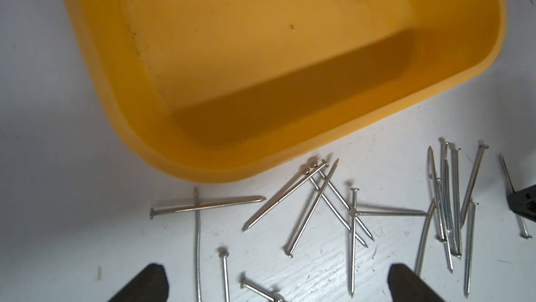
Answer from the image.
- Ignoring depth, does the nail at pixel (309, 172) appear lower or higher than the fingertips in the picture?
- Higher.
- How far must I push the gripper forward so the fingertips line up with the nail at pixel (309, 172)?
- About 0.088 m.
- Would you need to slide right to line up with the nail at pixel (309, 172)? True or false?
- true
